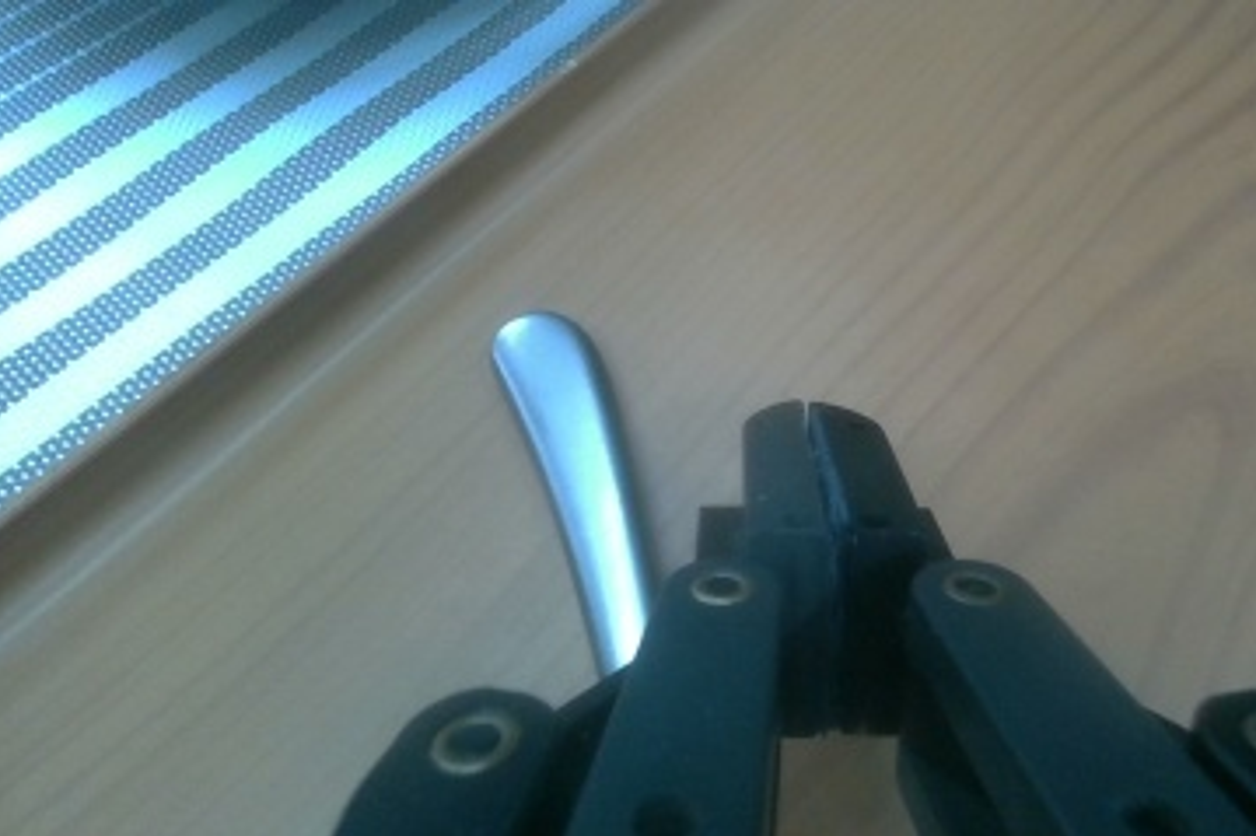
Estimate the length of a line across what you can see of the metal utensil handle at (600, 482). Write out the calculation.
Physical size ≈ 1.4 cm
Opposite edges: (551, 499), (627, 473)
Apparent size = √((627 - 551)² + (499 - 473)²) = 80 px
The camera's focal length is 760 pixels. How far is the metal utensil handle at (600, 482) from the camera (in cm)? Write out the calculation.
Distance from the camera = focal length · physical size / apparent size = 760 · 1.4 / 80 = 13.3 cm
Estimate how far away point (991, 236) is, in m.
0.155
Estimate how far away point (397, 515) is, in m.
0.129
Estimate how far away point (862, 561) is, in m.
0.073
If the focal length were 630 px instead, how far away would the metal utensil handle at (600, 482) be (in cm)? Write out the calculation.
Distance from the camera = focal length · physical size / apparent size = 630 · 1.4 / 80 = 11.0 cm
